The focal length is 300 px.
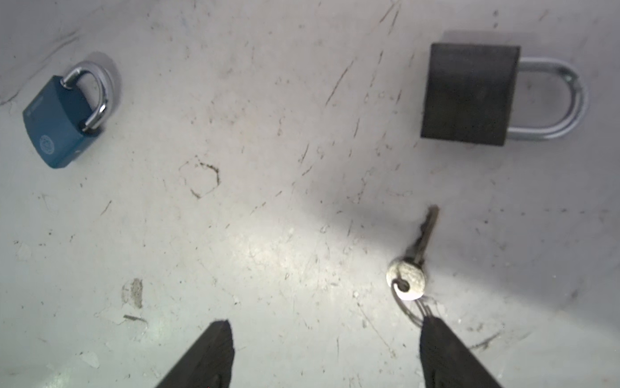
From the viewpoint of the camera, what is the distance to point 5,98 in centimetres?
20.1

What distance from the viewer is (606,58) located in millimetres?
92

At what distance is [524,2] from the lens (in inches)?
3.77

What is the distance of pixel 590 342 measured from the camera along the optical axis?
112mm

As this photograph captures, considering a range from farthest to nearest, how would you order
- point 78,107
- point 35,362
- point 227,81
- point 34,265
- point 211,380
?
point 35,362
point 34,265
point 78,107
point 227,81
point 211,380

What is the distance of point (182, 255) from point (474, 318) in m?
0.147

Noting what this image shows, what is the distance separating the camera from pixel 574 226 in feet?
0.346

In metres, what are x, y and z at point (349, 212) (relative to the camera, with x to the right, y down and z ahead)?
(0.018, 0.007, 0.134)

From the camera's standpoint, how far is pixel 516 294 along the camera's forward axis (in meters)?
0.118

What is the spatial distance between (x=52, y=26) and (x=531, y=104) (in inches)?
9.85

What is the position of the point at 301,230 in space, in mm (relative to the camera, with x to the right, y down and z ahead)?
(-3, 15, 144)

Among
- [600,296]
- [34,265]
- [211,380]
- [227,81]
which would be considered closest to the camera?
[211,380]

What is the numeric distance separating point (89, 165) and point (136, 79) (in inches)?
2.46

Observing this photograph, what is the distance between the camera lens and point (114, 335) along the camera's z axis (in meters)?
0.206

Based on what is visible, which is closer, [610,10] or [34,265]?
[610,10]

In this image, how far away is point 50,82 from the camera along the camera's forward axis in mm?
165

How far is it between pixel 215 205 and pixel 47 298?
6.32 inches

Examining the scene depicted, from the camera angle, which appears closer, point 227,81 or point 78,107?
point 227,81

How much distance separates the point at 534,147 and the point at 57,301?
0.292m

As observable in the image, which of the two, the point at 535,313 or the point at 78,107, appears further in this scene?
the point at 78,107

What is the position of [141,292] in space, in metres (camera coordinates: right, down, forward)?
(-0.100, 0.053, 0.190)

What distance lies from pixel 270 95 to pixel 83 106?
11.6 centimetres

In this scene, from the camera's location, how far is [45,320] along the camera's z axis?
0.753ft
